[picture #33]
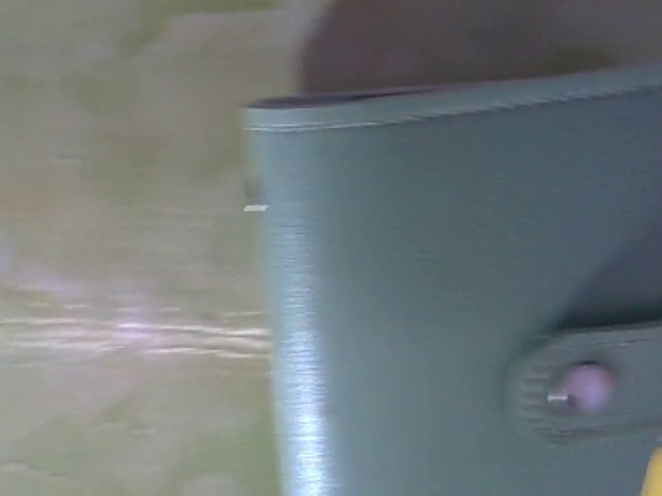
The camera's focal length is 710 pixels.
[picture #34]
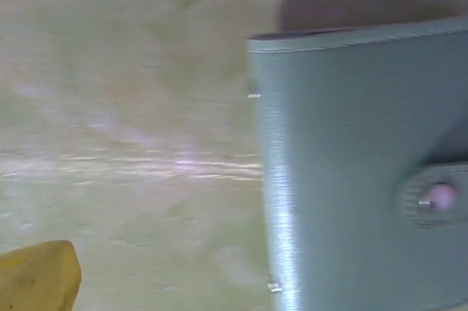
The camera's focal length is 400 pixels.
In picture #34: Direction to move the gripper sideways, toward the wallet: right.
